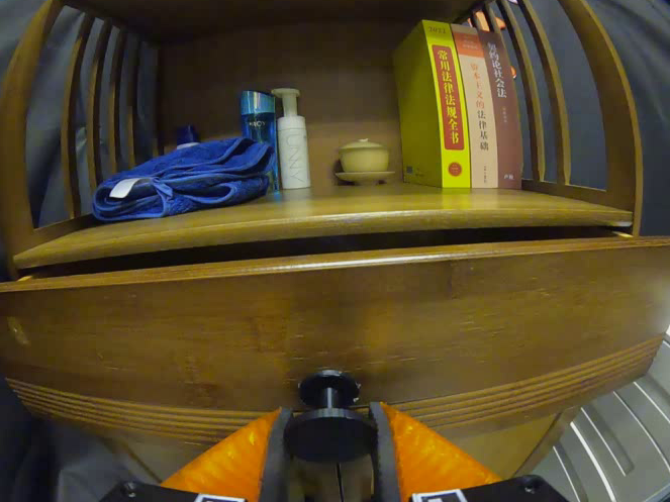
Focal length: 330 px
Query: what is distance between the spot at (x=329, y=419) and the folded blue towel at (x=186, y=179)
No need to be exact. Say it as you would aloud.
Result: twenty-eight centimetres
Query: How far from the camera would you say the spot at (x=487, y=322) is? No need to be exact. Say it as you would aloud.
Result: fifteen centimetres
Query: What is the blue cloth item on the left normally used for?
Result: It is a towel, normally used for drying or wiping things.
Query: Camera-wise, the small lidded cup at (x=363, y=159) or the spot at (x=329, y=419), which is closer?
Result: the spot at (x=329, y=419)
Query: what is distance between the spot at (x=525, y=125) and the small lidded cup at (x=363, y=159)
No need to be exact. Say it as you would aloud.
Result: twenty-five centimetres
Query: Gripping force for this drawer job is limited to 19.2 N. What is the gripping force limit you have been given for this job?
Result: 19.2 N
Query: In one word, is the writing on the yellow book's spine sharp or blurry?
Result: Sharp
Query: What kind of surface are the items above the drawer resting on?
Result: They are resting on a brown wooden shelf with slatted sides.
